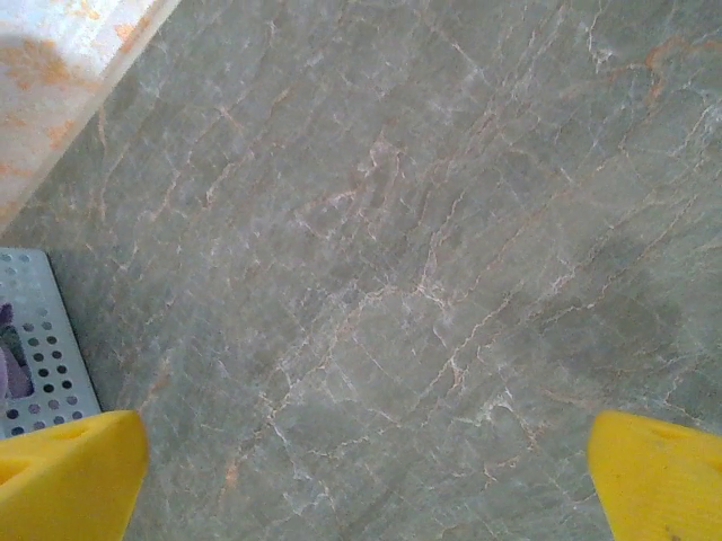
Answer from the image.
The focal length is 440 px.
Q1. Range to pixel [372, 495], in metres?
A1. That's 0.265 metres.

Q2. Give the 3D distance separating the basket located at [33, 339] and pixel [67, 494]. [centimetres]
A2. About 40.1 centimetres, straight-line.

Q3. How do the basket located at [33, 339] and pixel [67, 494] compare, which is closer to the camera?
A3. That's pixel [67, 494].

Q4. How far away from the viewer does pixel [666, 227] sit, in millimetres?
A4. I'd say 193 millimetres.

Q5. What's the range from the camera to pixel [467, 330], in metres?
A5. Close to 0.237 metres.

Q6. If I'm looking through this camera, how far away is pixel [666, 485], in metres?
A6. The depth is 0.071 metres.

